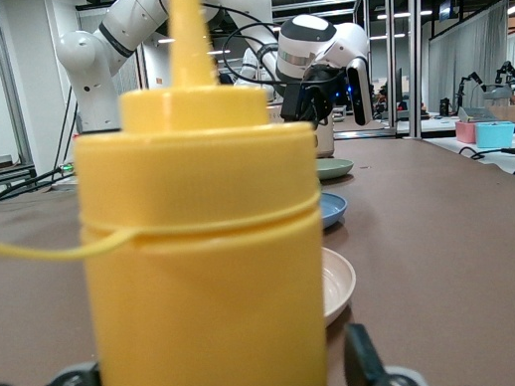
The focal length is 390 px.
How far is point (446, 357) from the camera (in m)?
0.251
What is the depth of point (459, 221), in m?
0.520
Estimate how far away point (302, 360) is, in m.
0.095
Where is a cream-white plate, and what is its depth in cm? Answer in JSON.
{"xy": [338, 273], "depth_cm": 36.0}
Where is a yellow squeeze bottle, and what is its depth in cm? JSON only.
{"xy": [208, 313], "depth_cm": 7.8}
